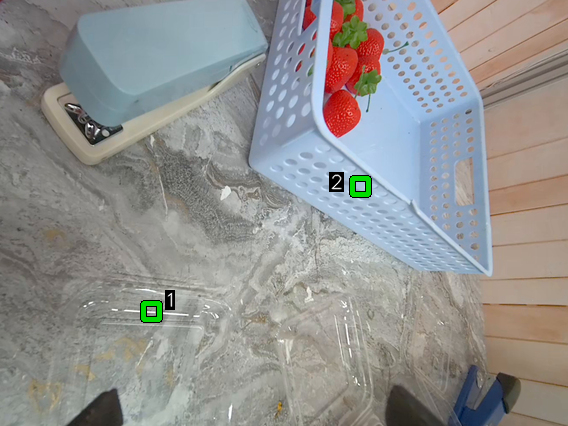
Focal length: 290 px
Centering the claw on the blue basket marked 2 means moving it 8.4 centimeters to the right and 1.9 centimeters up.
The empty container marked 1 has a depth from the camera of 17.7 centimeters.
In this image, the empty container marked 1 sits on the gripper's left.
